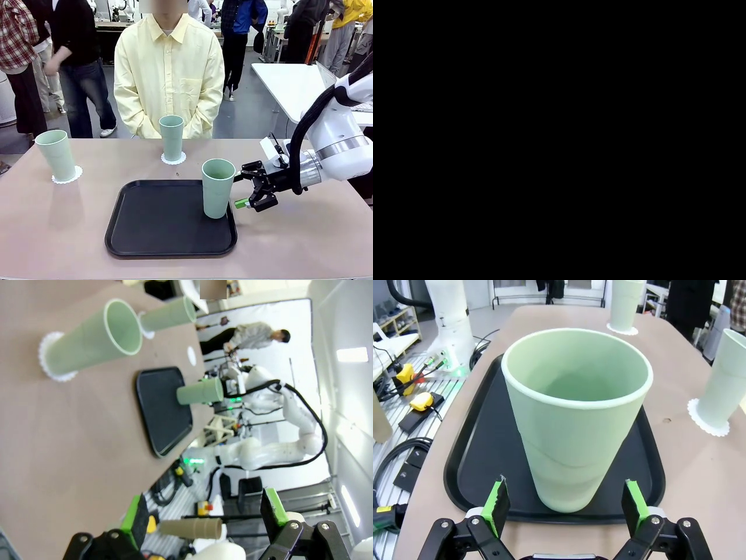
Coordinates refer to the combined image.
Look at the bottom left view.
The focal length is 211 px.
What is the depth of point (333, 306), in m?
2.270
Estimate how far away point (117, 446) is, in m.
0.471
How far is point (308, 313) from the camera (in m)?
2.477
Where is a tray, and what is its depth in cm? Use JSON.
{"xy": [163, 407], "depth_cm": 69.7}
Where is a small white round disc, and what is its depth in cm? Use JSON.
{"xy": [190, 354], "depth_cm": 102.3}
